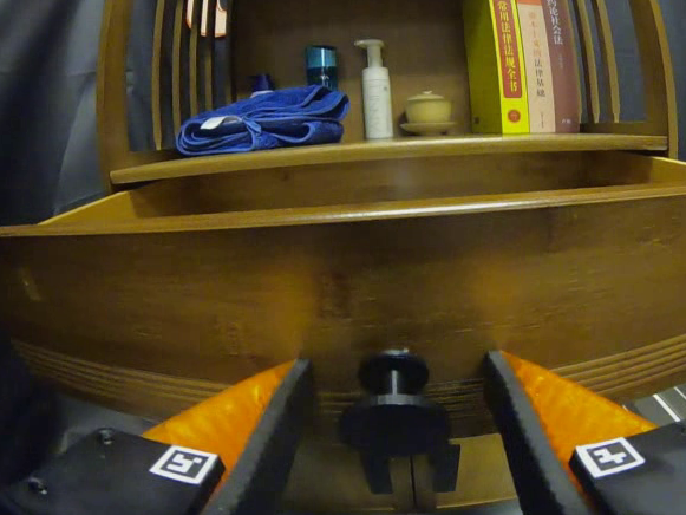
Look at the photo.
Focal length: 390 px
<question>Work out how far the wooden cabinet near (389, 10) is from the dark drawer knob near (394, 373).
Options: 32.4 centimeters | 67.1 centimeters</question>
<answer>67.1 centimeters</answer>
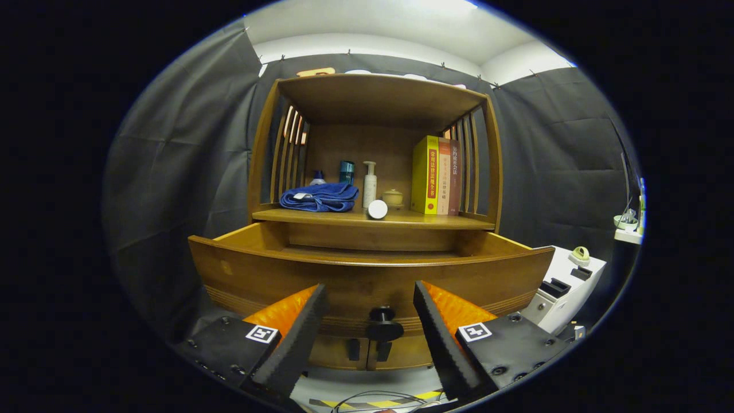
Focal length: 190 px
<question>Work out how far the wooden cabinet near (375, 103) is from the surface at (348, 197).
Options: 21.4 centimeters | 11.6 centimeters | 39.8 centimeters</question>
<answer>39.8 centimeters</answer>
